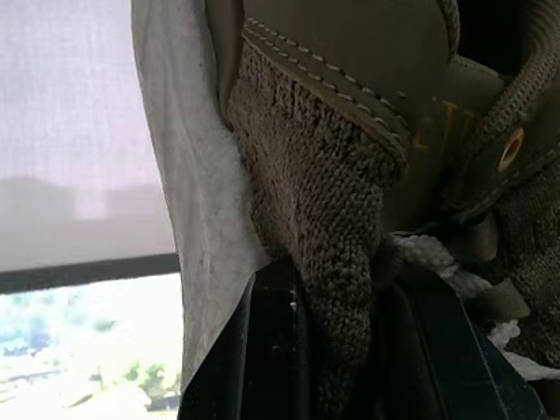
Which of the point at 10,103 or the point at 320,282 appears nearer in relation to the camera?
the point at 320,282

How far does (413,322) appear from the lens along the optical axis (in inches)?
2.81

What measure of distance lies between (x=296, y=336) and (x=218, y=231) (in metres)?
0.04

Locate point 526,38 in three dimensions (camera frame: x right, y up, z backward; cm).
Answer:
(4.2, 2.9, -9.2)

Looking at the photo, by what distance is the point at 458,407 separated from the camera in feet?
0.20

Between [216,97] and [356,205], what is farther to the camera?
[216,97]

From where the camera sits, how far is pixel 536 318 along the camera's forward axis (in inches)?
4.11

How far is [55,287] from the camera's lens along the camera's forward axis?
733 millimetres

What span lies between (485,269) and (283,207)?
4.2 cm

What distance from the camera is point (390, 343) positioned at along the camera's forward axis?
7.7cm

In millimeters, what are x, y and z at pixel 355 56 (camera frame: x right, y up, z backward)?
(11, 22, -78)

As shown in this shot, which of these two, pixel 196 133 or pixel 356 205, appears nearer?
pixel 356 205

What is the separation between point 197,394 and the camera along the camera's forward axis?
0.216 feet

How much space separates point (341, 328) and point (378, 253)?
0.01 metres

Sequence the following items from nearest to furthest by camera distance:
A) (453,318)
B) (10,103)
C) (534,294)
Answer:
1. (453,318)
2. (534,294)
3. (10,103)

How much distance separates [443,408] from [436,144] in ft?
0.14

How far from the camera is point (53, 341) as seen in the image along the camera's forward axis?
73.1 centimetres

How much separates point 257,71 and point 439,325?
0.164 ft

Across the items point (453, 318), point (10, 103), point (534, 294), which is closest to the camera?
point (453, 318)

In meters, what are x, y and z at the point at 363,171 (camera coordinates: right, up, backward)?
(0.012, 0.005, -0.077)

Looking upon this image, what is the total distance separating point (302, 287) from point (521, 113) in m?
0.04

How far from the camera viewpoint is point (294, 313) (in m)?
0.07

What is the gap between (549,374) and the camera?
92 mm
